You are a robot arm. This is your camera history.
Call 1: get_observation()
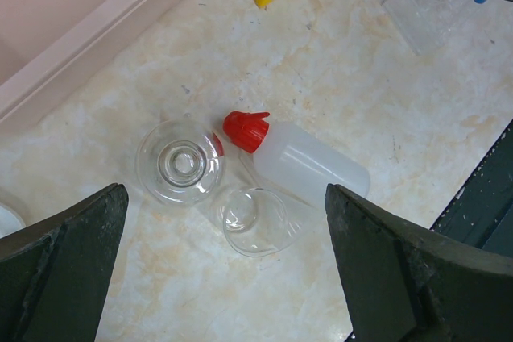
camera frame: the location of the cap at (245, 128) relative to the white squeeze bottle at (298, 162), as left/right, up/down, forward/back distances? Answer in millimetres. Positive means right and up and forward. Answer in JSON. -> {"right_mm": -49, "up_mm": 31, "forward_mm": -5}
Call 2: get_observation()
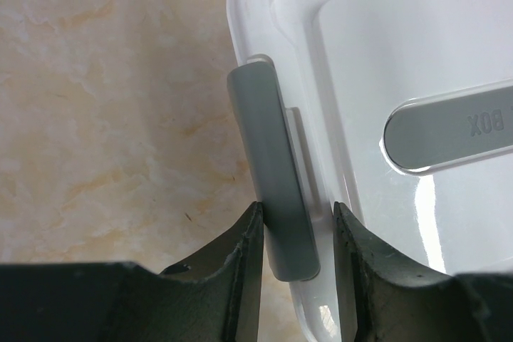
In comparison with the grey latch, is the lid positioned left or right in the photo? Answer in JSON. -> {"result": "right"}
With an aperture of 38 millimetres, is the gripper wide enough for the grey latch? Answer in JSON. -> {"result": true}
